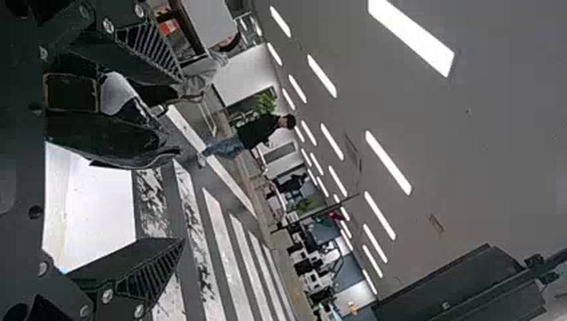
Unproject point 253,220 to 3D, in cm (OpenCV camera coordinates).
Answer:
(-77.0, 135.3, 646.1)

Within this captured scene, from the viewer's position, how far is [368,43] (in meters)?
3.580

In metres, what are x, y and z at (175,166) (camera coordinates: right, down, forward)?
(-1.275, 0.083, 3.296)

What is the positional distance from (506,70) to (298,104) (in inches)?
220.92

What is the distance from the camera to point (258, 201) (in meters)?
7.416

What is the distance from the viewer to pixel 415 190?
13.680ft

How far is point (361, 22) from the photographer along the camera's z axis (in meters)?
3.528

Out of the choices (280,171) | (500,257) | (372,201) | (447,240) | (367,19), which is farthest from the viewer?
(280,171)

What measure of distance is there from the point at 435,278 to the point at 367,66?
10.041ft

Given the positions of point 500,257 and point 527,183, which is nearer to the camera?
point 500,257

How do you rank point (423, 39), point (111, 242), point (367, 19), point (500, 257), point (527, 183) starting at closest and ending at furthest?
point (111, 242) < point (500, 257) < point (527, 183) < point (423, 39) < point (367, 19)

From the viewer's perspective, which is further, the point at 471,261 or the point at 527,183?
the point at 527,183

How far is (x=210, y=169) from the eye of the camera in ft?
15.956

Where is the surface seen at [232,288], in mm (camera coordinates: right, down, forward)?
(-622, 1433, 3211)

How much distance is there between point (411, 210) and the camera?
4.649 m

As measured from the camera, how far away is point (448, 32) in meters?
2.347

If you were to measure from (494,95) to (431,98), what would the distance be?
0.737 m

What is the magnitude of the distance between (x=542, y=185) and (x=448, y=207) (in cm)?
145.5

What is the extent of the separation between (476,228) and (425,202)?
2.950ft

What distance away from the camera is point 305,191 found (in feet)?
27.532

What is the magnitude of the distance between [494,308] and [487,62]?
169.5 centimetres

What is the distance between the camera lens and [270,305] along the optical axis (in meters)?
4.490

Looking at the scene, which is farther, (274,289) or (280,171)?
(280,171)
